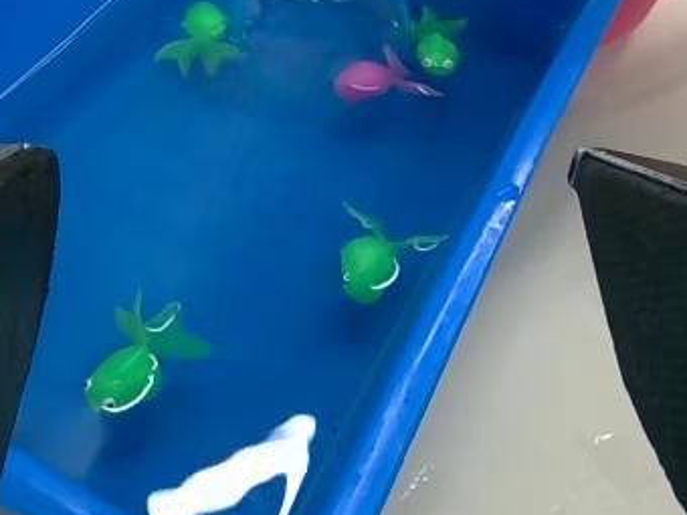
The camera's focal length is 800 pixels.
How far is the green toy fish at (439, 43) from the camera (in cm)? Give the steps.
Physical size ~ 2.2 cm
Edges: (410, 34), (458, 49)
Apparent size = sqrt((458 - 410)**2 + (49 - 34)**2) = 50 px
Distance = focal length * physical size / apparent size = 800 * 2.2 / 50 = 35.2 cm
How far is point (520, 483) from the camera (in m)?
0.23
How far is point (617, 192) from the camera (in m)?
0.09
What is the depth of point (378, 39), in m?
0.35
